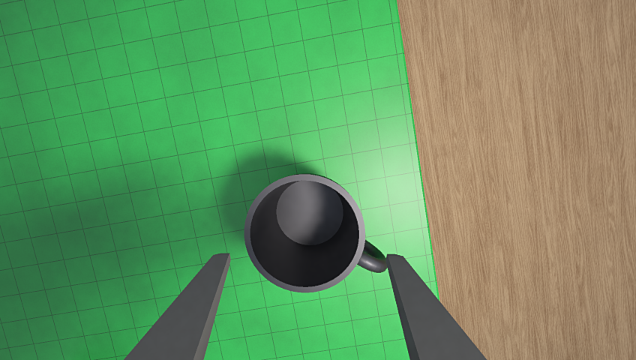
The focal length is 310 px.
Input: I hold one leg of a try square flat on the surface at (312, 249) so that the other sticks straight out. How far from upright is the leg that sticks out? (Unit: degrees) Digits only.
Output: 82
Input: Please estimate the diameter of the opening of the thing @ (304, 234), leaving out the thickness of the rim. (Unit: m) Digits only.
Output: 0.070
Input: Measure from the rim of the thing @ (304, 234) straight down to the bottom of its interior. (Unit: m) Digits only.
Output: 0.068
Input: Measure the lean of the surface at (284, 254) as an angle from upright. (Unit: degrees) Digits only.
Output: 6
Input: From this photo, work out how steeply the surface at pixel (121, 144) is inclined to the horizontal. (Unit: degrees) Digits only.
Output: 0
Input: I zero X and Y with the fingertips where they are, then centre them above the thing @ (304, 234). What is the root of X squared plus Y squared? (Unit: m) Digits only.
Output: 0.014
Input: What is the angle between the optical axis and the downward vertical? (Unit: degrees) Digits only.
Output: 6
